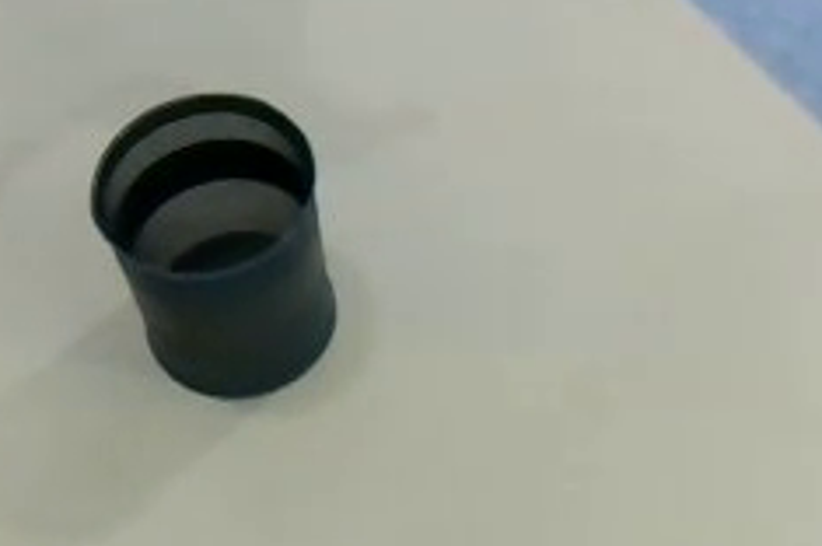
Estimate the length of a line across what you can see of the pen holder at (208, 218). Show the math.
Actual size ≈ 12.0 cm
Edges: (167, 102), (287, 379)
Apparent size = sqrt((287 - 167)^2 + (379 - 102)^2) = 302 px
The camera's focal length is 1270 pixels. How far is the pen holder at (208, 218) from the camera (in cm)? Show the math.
Distance from the camera = focal length * actual size / apparent size = 1270 * 12.0 / 302 = 50.5 cm
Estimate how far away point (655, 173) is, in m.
0.539
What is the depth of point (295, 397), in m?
0.521
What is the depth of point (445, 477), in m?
0.496
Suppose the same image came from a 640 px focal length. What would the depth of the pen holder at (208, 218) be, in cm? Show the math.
Distance from the camera = focal length * actual size / apparent size = 640 * 12.0 / 302 = 25.4 cm
